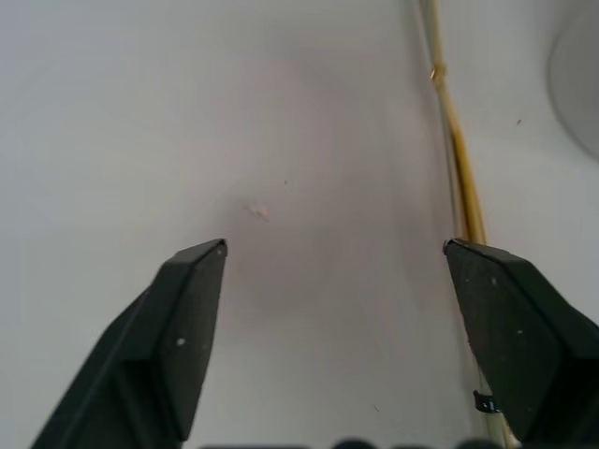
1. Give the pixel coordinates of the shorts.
I can't see the shorts here.
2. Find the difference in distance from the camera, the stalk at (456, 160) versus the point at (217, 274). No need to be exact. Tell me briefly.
Looks like 39 millimetres.
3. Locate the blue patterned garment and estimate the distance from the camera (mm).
I can't see the blue patterned garment here.
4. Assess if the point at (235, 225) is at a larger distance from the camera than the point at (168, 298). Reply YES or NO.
YES
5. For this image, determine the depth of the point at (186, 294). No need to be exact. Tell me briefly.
Roughly 71 millimetres from the viewpoint.
